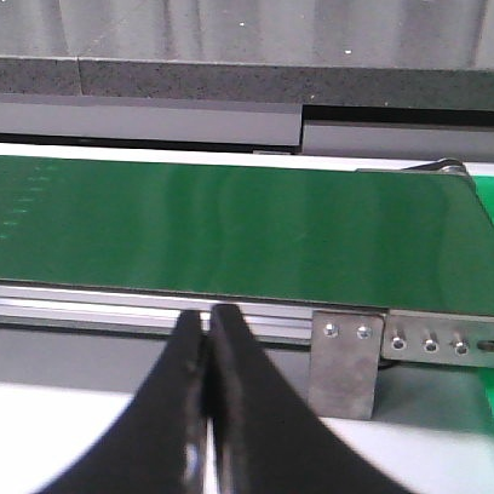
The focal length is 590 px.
<question>Fingertips: closer than 31cm to the metal bracket at <345, 337>? Write 1 for yes and 0 for no.</question>
<answer>1</answer>
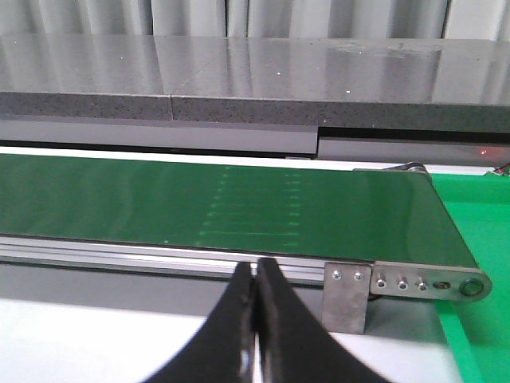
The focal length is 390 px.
<question>Fingertips: closer than 9.6cm to the metal bracket at <346, 279>? Write 1 for yes and 0 for no.</question>
<answer>0</answer>
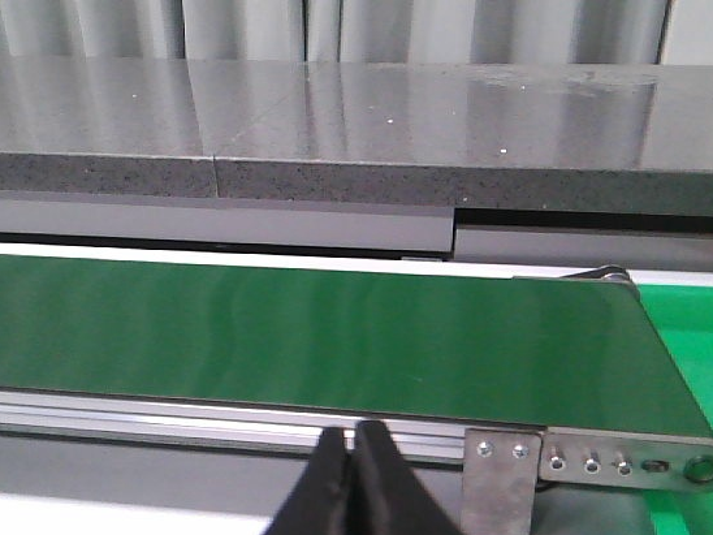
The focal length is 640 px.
<question>Fingertips: closer than 10cm to the metal bracket? Write 1 for yes and 0 for no.</question>
<answer>0</answer>
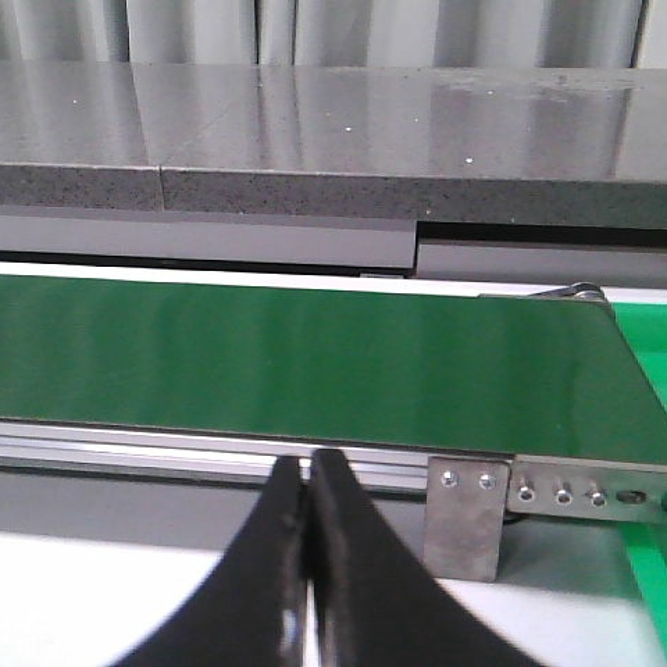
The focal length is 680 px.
<question>Fingertips: closer than 35cm to the metal bracket at <466, 487>? Write 1 for yes and 0 for no.</question>
<answer>1</answer>
